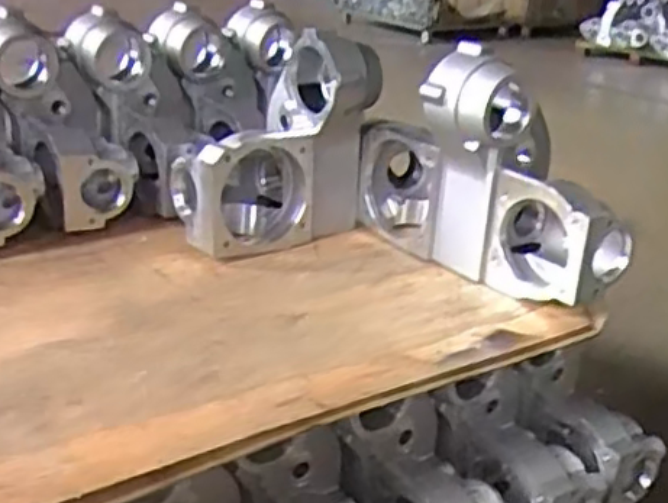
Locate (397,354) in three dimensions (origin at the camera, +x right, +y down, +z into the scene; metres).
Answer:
(0.079, 0.127, 1.051)

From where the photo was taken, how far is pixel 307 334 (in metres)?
1.118

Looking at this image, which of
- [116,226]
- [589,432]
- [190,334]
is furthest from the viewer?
[116,226]

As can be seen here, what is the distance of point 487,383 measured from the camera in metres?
1.210

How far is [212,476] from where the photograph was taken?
1.009 m

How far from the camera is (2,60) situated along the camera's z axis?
1.465 metres

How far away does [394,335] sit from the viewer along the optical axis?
3.576ft

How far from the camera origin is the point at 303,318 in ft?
3.796

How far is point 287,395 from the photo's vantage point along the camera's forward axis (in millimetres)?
955

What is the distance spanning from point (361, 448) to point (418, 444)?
98 millimetres

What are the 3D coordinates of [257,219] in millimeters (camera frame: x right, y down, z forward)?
(-127, -53, 1406)

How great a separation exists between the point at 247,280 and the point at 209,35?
46.1 cm

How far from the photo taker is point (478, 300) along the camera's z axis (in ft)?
3.902

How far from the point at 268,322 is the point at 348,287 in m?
0.149

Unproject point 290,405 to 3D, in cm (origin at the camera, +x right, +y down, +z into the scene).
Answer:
(-4.8, 16.9, 92.8)

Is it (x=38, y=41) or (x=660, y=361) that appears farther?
(x=660, y=361)

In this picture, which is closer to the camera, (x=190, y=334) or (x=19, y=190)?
(x=190, y=334)

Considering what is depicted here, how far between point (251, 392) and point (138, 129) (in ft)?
2.498

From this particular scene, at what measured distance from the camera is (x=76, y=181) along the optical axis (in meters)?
1.425

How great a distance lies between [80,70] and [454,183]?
73.5cm

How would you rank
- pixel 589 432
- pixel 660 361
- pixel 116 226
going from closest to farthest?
pixel 589 432 → pixel 116 226 → pixel 660 361

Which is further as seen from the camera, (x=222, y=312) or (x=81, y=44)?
(x=81, y=44)

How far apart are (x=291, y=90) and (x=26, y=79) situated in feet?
1.606
